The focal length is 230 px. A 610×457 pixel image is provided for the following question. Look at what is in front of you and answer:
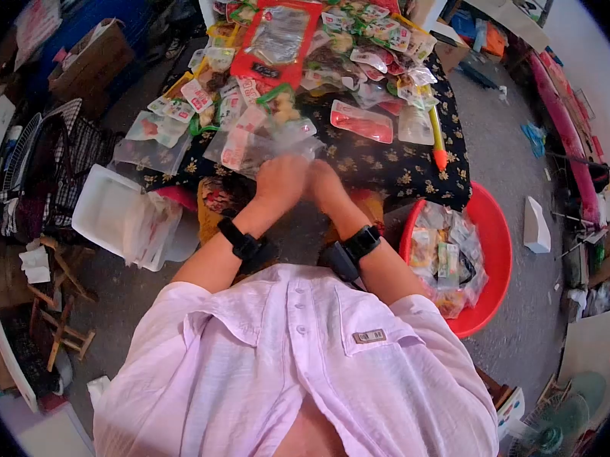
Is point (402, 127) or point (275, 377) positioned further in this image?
point (402, 127)

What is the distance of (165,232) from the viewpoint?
0.571 m

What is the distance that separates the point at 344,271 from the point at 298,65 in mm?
424

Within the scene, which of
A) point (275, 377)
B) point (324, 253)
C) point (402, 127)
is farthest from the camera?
point (402, 127)

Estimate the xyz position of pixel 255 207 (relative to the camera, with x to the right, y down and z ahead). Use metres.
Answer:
(-0.073, -0.031, 0.338)

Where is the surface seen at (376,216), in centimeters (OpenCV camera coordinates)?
(14.6, -2.5, 45.9)

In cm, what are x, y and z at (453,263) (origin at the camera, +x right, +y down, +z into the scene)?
(62.1, 14.8, 82.5)

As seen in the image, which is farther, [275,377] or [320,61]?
[320,61]

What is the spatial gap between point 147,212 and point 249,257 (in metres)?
0.380

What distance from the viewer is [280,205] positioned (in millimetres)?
345

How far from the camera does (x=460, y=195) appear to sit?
1.508ft

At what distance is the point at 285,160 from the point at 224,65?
0.909 feet

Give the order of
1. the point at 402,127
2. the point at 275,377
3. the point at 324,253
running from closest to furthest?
the point at 275,377
the point at 324,253
the point at 402,127

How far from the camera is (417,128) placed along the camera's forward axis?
0.445 metres

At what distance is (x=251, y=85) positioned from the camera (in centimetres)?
39.8

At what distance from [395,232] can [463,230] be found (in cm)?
34.0

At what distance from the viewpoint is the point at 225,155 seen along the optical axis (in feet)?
1.365

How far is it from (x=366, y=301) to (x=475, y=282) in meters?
0.906

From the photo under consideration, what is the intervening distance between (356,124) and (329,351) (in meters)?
0.432

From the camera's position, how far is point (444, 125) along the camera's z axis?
474 mm

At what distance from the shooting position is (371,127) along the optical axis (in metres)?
0.455

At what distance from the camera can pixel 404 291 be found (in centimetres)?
32.6
